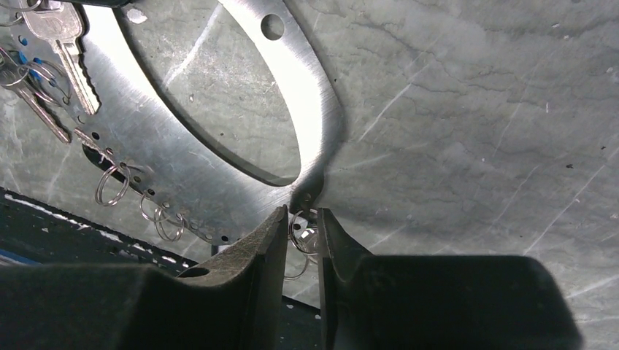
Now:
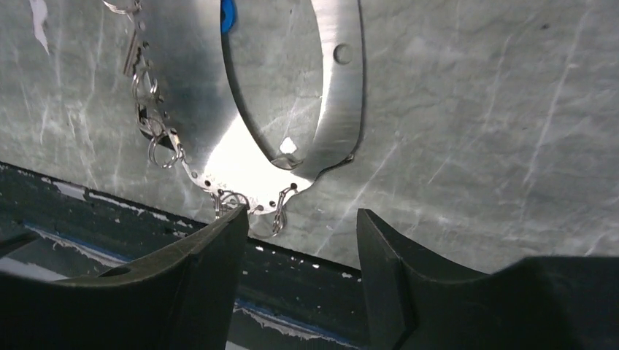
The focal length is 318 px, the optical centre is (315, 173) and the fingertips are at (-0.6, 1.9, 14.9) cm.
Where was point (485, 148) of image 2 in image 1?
[483, 244]
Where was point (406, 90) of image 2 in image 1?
[431, 183]
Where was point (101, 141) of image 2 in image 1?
[35, 143]
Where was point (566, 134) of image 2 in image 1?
[551, 247]
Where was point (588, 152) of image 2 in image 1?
[561, 263]
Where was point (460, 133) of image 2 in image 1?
[466, 228]
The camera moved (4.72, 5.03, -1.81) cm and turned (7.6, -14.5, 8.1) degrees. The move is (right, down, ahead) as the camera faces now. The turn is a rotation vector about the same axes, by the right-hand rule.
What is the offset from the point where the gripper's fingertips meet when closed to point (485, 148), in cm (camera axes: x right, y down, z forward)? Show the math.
Same point in image 1: (483, 244)
Lens distortion: small
Without the rotation = (483, 244) rotated by (-7.6, 14.5, -8.1) degrees = (630, 272)
Disparity in x = 630 - 485 = 145 px
Pixels from centre = 630 - 315 = 315 px
Depth = (focal length × move right - pixels from centre × move ahead) / disparity = (318 × 4.72 - 315 × (-1.81)) / 145 = (1500.96 - (-570.15)) / 145 = 2071.11 / 145 = 14.3 cm
Right of the camera = (x - centre x) × depth / focal length = (485 - 315) × 14.3 / 318 = 7.6 cm
Down from the camera = (y - centre y) × depth / focal length = (148 - 173) × 14.3 / 318 = -1.1 cm
Offset = (right, down, depth) - fingertips = (7.6, -1.1, 14.3) - (-0.6, 1.9, 14.9) = (8.2, -3.0, -0.6) cm
Is that point where the fingertips would close? no
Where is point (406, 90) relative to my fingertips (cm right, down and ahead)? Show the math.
Same point in image 1: (431, 183)
Lens distortion: small
Without the rotation = (431, 183) rotated by (-7.6, 14.5, -8.1) degrees = (539, 205)
Disparity in x = 539 - 406 = 133 px
Pixels from centre = 539 - 315 = 224 px
Depth = (focal length × move right - pixels from centre × move ahead) / disparity = (318 × 4.72 - 224 × (-1.81)) / 133 = (1500.96 - (-405.44)) / 133 = 1906.4 / 133 = 14.3 cm
Right of the camera = (x - centre x) × depth / focal length = (406 - 315) × 14.3 / 318 = 4.1 cm
Down from the camera = (y - centre y) × depth / focal length = (90 - 173) × 14.3 / 318 = -3.7 cm
Offset = (right, down, depth) - fingertips = (4.1, -3.7, 14.3) - (-0.6, 1.9, 14.9) = (4.7, -5.6, -0.6) cm
Is that point where the fingertips would close? no
